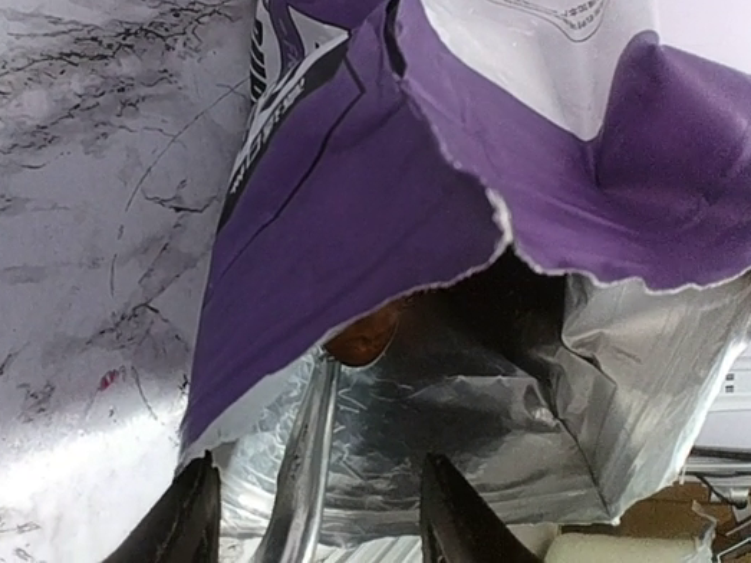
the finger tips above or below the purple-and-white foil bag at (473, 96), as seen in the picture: below
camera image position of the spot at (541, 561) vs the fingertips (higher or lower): lower
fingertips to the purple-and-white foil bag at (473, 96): 2.4 centimeters right, 7.6 centimeters up and 1.2 centimeters forward
